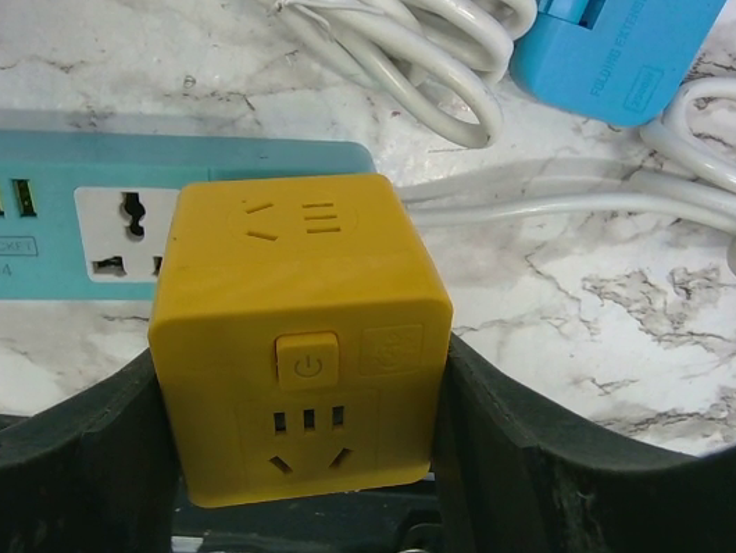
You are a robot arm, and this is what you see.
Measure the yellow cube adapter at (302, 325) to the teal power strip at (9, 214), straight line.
Approximately 0.118 metres.
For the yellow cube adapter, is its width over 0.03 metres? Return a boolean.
True
